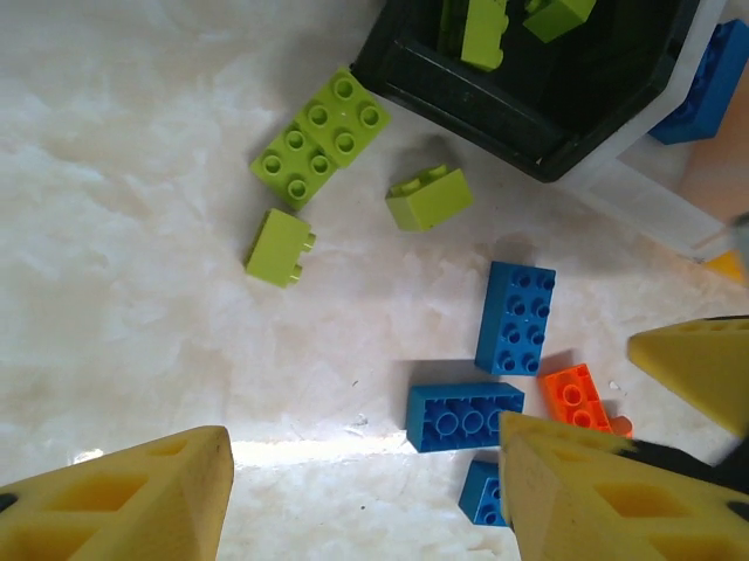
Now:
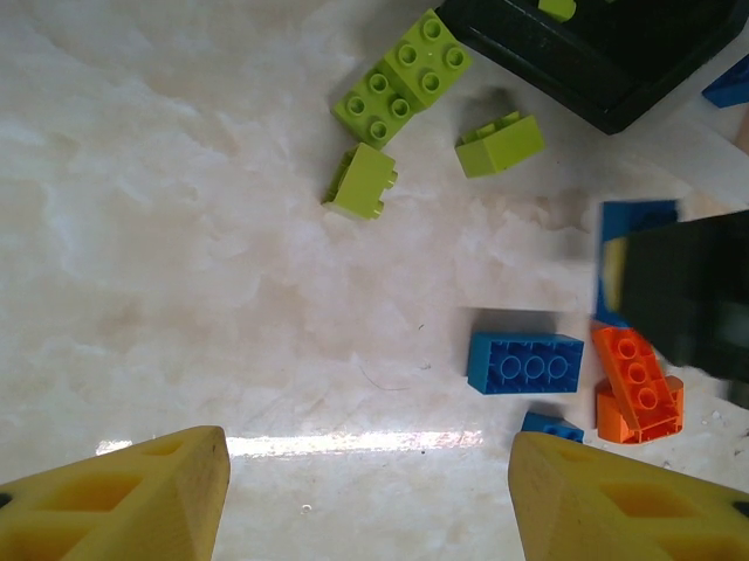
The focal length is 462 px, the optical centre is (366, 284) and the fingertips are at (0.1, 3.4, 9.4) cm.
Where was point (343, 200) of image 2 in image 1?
[255, 269]
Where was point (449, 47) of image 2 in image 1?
[364, 106]
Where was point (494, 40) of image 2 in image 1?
[414, 95]
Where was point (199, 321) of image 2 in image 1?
[116, 391]
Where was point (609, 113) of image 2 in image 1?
[541, 164]
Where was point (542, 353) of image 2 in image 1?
[481, 407]
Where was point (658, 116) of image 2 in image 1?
[593, 165]
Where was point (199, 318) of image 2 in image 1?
[116, 388]
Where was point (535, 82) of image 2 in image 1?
[462, 134]
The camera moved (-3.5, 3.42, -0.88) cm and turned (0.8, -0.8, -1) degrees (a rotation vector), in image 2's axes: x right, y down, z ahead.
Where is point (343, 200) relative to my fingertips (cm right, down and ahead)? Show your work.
Match in image 1: (255, 269)
Lens distortion: small
Without the rotation = (255, 269) rotated by (-0.8, 0.8, 1) degrees = (262, 274)
Parallax in x = 262 − 343 = -81 px
Pixels from centre = 262 − 366 = -104 px
Depth = (focal length × move right − pixels from centre × move ahead) ÷ parallax = (462 × (-3.5) − (-104) × (-0.88)) ÷ (-81) = (-1617 − 91.52) ÷ (-81) = -1708.52 ÷ (-81) = 21.1 cm
Right of the camera = (x − centre x) × depth ÷ focal length = (343 − 366) × 21.1 ÷ 462 = -1.1 cm
Down from the camera = (y − centre y) × depth ÷ focal length = (200 − 284) × 21.1 ÷ 462 = -3.8 cm
From the fingertips = (right, down, depth) − fingertips = (-1.1, -3.8, 21.1) − (0.1, 3.4, 9.4) = (-1.2, -7.2, 11.7) cm
Is that point where the fingertips would close? no
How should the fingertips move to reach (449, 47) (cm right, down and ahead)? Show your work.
Match in image 1: (364, 106)
Lens distortion: small
Without the rotation = (364, 106) rotated by (-0.8, 0.8, 1) degrees = (373, 113)
Parallax in x = 373 − 449 = -76 px
Pixels from centre = 373 − 366 = 7 px
Depth = (focal length × move right − pixels from centre × move ahead) ÷ parallax = (462 × (-3.5) − 7 × (-0.88)) ÷ (-76) = (-1617 − (-6.16)) ÷ (-76) = -1610.84 ÷ (-76) = 21.2 cm
Right of the camera ≈ 3.9 cm
Down from the camera ≈ -11.0 cm
From the fingertips = (right, down, depth) − fingertips = (3.9, -11.0, 21.2) − (0.1, 3.4, 9.4) = (3.8, -14.4, 11.8) cm
Is that point where the fingertips would close? no
